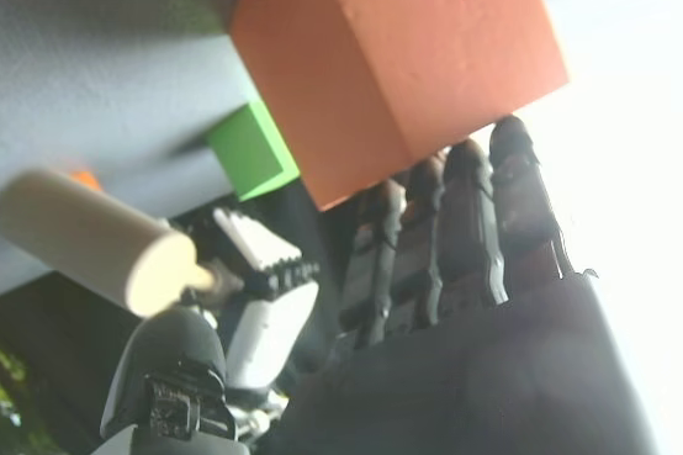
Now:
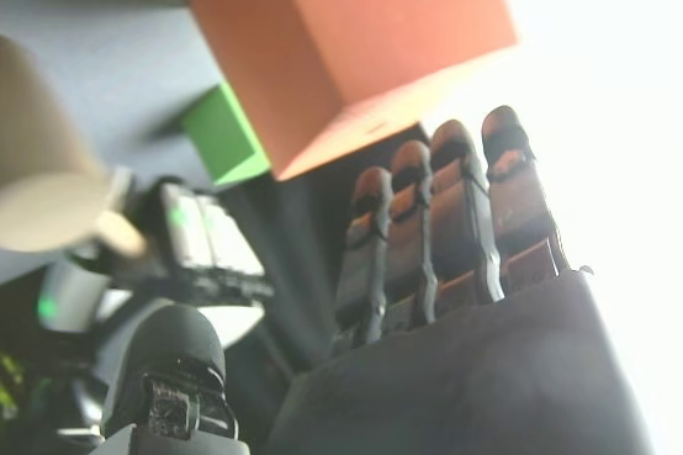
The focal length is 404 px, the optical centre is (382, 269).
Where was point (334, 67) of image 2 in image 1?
[402, 119]
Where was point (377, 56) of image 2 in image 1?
[442, 105]
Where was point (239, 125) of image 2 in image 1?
[268, 142]
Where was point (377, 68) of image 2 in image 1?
[442, 118]
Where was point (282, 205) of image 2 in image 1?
[293, 207]
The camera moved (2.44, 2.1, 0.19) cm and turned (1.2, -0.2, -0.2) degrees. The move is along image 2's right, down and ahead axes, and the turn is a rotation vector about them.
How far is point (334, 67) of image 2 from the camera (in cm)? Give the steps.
Same point in image 1: (402, 119)
Lens distortion: small
With the camera's turn undone = (402, 119) rotated by (-1.2, 0.2, 0.2) degrees = (404, 129)
Disparity in x = 404 − 334 = 70 px
Pixels from centre = 404 − 382 = 22 px
Depth = (focal length × move right − pixels from centre × move ahead) ÷ disparity = (404 × 2.44 − 22 × 0.19) ÷ 70 = (985.76 − 4.18) ÷ 70 = 981.58 ÷ 70 = 14.0 cm
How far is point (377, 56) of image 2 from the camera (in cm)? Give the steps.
Same point in image 1: (442, 105)
Lens distortion: small
With the camera's turn undone = (442, 105) rotated by (-1.2, 0.2, 0.2) degrees = (443, 115)
Disparity in x = 443 − 377 = 66 px
Pixels from centre = 443 − 382 = 61 px
Depth = (focal length × move right − pixels from centre × move ahead) ÷ disparity = (404 × 2.44 − 61 × 0.19) ÷ 66 = (985.76 − 11.59) ÷ 66 = 974.17 ÷ 66 = 14.8 cm
